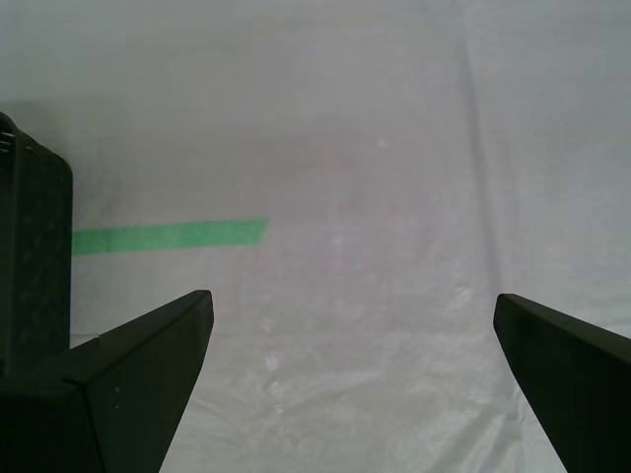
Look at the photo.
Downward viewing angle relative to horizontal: 80°
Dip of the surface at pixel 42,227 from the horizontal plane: 86°
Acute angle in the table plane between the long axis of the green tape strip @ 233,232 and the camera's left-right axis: 3°
